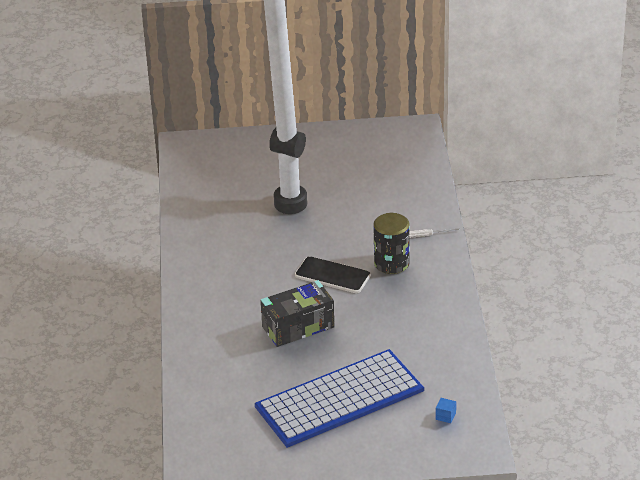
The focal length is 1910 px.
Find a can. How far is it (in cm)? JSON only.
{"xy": [391, 243], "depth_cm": 390.7}
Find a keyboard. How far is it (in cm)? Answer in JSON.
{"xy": [338, 397], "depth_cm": 365.0}
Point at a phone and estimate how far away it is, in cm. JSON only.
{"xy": [333, 274], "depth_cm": 395.4}
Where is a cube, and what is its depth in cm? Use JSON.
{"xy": [445, 410], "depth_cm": 359.3}
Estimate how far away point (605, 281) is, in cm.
494.9
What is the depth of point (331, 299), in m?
3.790
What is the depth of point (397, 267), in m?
3.948
